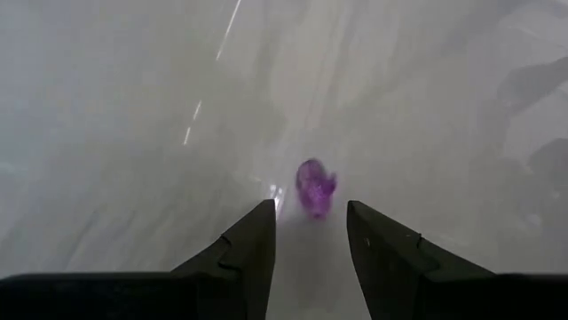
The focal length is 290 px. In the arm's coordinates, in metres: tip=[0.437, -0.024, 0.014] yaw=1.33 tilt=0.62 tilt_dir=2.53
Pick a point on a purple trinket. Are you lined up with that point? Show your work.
Purple trinket: at (315, 188)
Going straight down, the gripper lands at: (302, 214)
Error right in the image ≈ 0.005 m
Error up in the image ≈ 0.012 m
Image right, in the arm's axes = (cos(yaw), sin(yaw)) = (cos(1.33), sin(1.33)) = (0.238, 0.971)
Image up, in the arm's axes = (-sin(yaw), cos(yaw)) = (-0.971, 0.238)
Move = error right × image right + error up × image up = 0.005 × (0.238, 0.971) + 0.012 × (-0.971, 0.238) = (-0.010, 0.008) m
Goal = tip + move = (0.437, -0.024) + (-0.010, 0.008) = (0.427, -0.016) m
Length of the move = √((-0.010)² + 0.008²) = 0.013 m
Lined up (within 0.02 m)? 0.013 < 0.02, so yes
